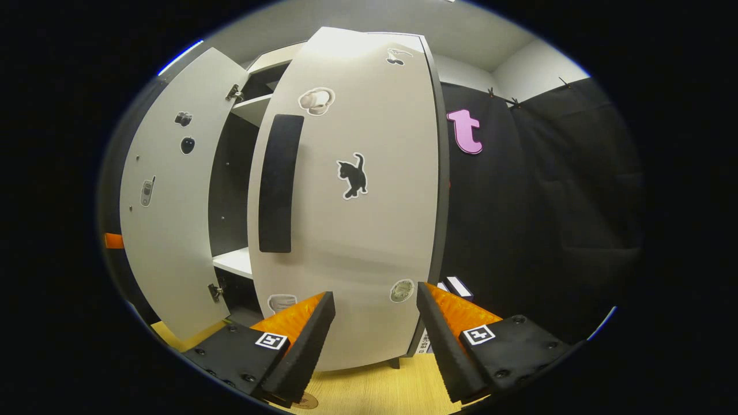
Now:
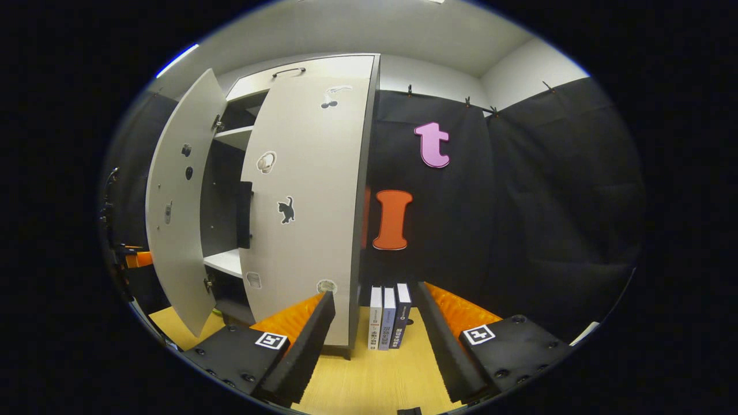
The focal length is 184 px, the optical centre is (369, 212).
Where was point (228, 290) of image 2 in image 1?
[244, 299]
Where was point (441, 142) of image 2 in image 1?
[473, 128]
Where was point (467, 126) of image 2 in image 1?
[494, 115]
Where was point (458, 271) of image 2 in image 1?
[494, 262]
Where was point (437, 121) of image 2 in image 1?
[467, 108]
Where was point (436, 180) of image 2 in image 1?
[471, 167]
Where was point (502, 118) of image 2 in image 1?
[524, 109]
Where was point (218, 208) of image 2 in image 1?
[230, 194]
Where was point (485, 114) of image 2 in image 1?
[508, 105]
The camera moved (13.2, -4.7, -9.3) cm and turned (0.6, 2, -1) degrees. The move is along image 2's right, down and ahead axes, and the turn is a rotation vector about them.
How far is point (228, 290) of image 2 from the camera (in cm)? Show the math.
Match in image 1: (244, 299)
Lens distortion: too large to triangulate
Estimated depth ≈ 50.8 cm
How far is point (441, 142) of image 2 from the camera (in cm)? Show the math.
Match in image 1: (473, 128)
Lens distortion: too large to triangulate
Estimated depth ≈ 88.3 cm
